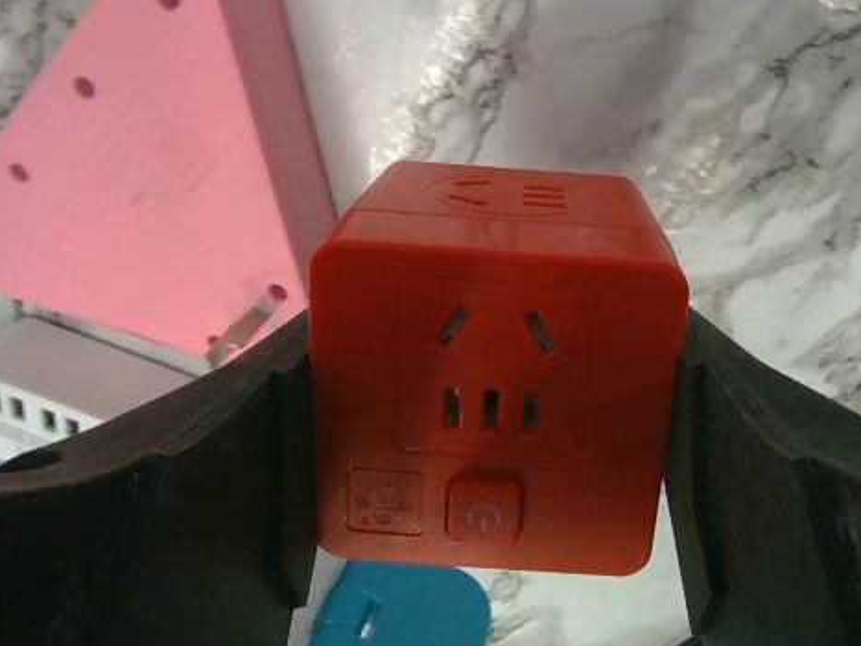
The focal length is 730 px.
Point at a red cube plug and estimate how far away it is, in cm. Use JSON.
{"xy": [500, 309], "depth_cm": 11.0}
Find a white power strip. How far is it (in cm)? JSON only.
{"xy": [47, 382], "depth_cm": 26.8}
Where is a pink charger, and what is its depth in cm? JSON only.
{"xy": [148, 198], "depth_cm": 20.8}
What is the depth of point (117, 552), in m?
0.064
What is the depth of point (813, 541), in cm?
6.4
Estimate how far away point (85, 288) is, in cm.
23.0
